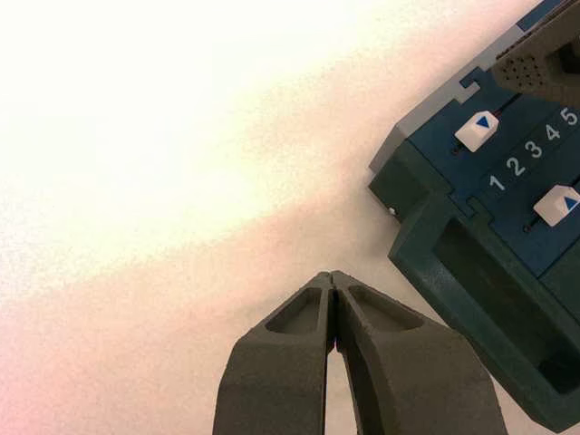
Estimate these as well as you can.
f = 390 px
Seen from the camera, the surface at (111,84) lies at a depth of 31 cm.
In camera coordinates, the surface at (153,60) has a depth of 31 cm.
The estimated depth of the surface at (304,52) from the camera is 31 cm.
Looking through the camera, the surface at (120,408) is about 27 cm away.
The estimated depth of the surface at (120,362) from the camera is 27 cm.
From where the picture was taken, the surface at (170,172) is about 30 cm away.
